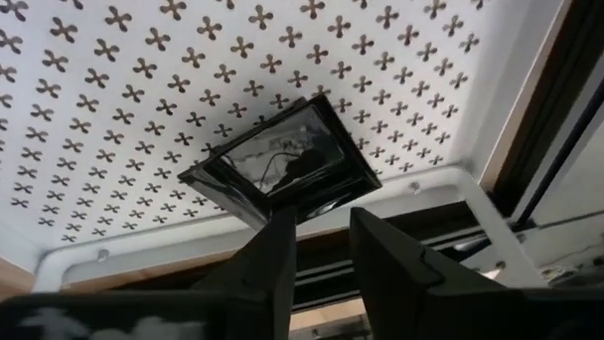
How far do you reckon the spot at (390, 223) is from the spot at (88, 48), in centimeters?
~16.8 centimeters

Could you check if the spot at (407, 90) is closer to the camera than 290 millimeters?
Yes.

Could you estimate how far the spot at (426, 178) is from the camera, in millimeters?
It's roughly 172 millimeters from the lens.

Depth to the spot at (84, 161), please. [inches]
4.9 inches.

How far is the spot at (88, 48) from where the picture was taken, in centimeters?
I'd say 9.5 centimeters.

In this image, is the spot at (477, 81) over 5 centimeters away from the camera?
Yes.

